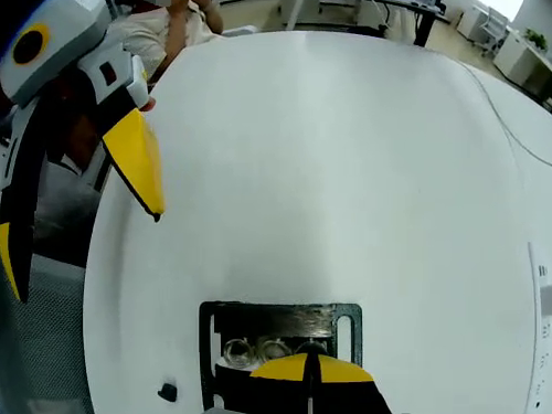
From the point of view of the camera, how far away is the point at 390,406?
0.415ft

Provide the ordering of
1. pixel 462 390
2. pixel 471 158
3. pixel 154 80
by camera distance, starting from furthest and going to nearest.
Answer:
pixel 154 80 → pixel 471 158 → pixel 462 390

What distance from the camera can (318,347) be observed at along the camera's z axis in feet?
0.404

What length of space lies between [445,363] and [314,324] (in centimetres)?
14.3

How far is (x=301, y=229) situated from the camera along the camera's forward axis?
0.204 m

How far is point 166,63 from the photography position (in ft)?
1.907

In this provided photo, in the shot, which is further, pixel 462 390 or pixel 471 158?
pixel 471 158

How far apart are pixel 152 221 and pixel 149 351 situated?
0.133 metres

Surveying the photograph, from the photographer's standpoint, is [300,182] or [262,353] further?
[300,182]

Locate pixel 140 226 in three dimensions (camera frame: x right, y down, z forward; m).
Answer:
(-0.149, 0.016, 0.227)

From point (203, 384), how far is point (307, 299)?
12.1cm

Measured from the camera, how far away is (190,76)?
1.114 feet

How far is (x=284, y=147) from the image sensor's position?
24.4 cm

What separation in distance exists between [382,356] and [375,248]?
0.094 m

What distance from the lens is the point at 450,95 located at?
275 mm

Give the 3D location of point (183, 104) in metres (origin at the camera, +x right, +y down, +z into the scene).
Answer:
(-0.137, -0.154, 0.304)

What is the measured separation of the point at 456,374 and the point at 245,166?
298mm

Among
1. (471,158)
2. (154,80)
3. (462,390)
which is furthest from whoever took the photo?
(154,80)

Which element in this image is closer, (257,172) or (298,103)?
(257,172)

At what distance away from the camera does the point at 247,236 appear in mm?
207

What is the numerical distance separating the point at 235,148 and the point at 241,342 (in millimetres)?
194

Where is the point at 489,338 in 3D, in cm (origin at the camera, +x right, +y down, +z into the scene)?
(21.3, 12.3, 13.2)

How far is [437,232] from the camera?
0.187 meters
